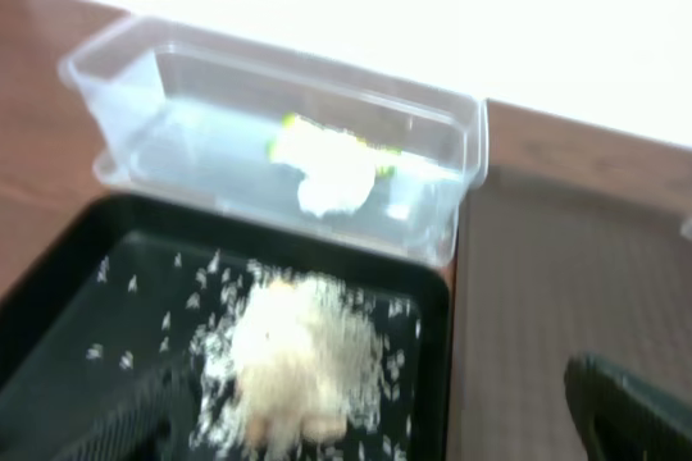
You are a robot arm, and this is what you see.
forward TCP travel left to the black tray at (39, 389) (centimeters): 11
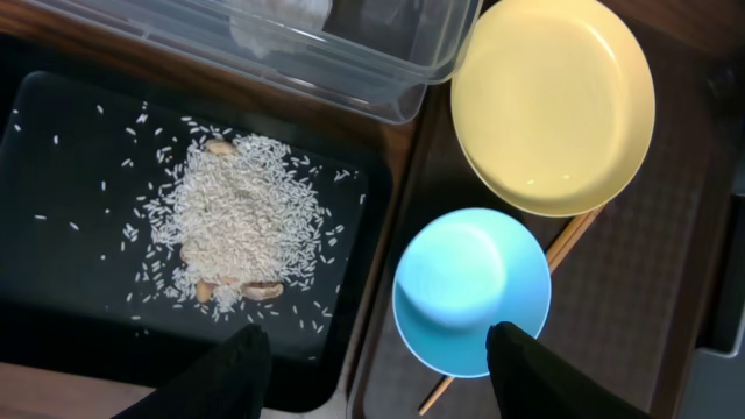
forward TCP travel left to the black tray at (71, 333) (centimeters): 13
